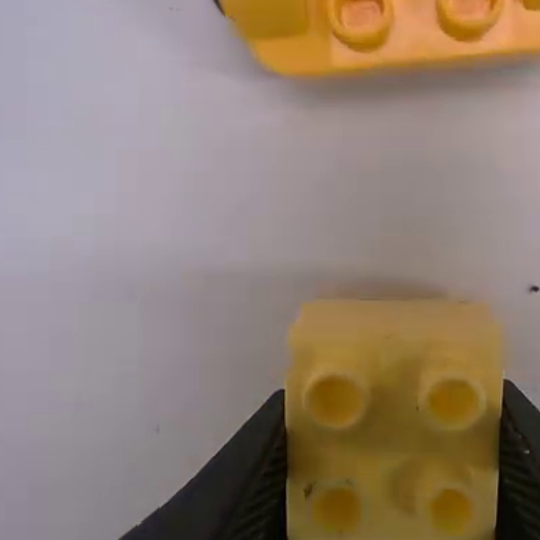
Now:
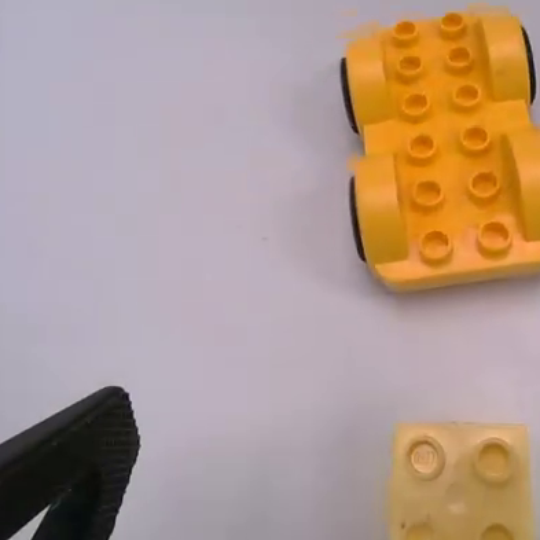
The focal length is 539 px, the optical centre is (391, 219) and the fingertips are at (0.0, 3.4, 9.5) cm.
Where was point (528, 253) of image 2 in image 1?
[528, 31]
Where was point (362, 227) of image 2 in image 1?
out of view
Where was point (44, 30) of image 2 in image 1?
out of view
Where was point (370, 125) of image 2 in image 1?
out of view
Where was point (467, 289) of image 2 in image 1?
[417, 80]
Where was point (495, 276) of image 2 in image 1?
[465, 67]
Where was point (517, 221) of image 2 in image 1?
out of view
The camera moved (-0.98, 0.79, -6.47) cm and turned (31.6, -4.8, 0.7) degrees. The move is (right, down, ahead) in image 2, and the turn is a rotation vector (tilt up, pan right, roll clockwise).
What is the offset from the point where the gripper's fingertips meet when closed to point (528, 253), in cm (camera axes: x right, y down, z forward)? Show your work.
Match in image 1: (528, 31)
Lens distortion: small
Corrected for the turn = (528, 31) rotated by (-31.6, 4.8, -0.7) degrees = (572, 335)
Parallax in y = 335 − 253 = 82 px
Pixels from centre = 335 − 219 = 116 px
Depth = (focal length × move down − pixels from centre × move ahead) ÷ parallax = (539 × 0.79 − 116 × (-6.47)) ÷ 82 = (425.81 − (-750.52)) ÷ 82 = 1176.33 ÷ 82 = 14.3 cm
Right of the camera = (x − centre x) × depth ÷ focal length = (528 − 391) × 14.3 ÷ 539 = 3.6 cm
Down from the camera = (y − centre y) × depth ÷ focal length = (253 − 219) × 14.3 ÷ 539 = 0.9 cm
From the fingertips = (right, down, depth) − fingertips = (3.6, 0.9, 14.3) − (0.0, 3.4, 9.5) = (3.6, -2.5, 4.8) cm
Is that point where the fingertips would close? no
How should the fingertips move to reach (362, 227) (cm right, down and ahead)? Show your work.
Match in image 1: out of view, so can't triangulate
Depth ≈ 14.7 cm
Right of the camera = (x − centre x) × depth ÷ focal length = (362 − 391) × 14.7 ÷ 539 = -0.8 cm
Down from the camera = (y − centre y) × depth ÷ focal length = (227 − 219) × 14.7 ÷ 539 = 0.2 cm
From the fingertips = (right, down, depth) − fingertips = (-0.8, 0.2, 14.7) − (0.0, 3.4, 9.5) = (-0.8, -3.2, 5.2) cm
Is that point where the fingertips would close? no
